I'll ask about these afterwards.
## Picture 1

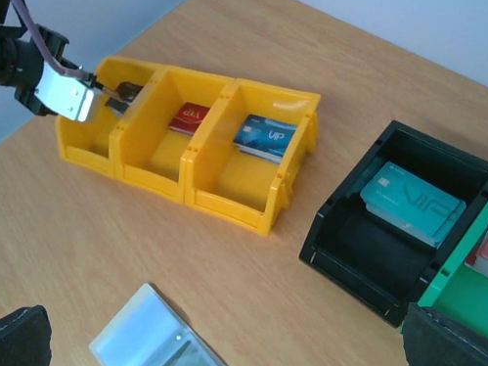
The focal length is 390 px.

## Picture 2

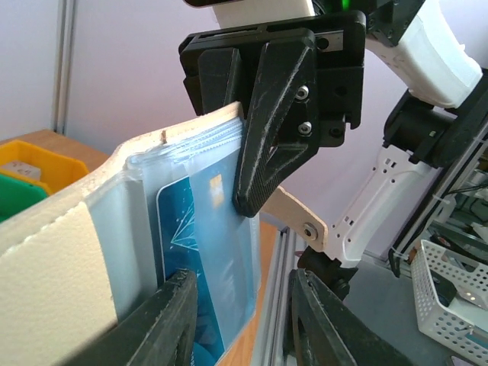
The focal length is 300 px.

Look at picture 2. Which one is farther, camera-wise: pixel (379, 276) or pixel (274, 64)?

Pixel (379, 276).

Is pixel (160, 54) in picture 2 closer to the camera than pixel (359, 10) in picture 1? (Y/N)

N.

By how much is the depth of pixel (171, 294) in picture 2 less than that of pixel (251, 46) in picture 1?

23.1 in.

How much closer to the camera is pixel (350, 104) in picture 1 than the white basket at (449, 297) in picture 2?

6.2 in.

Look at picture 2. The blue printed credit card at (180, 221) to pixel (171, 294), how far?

0.8 in.

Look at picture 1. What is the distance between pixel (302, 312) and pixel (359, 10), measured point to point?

18.2 in.

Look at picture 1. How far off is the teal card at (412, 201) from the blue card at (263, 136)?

8.1 in.

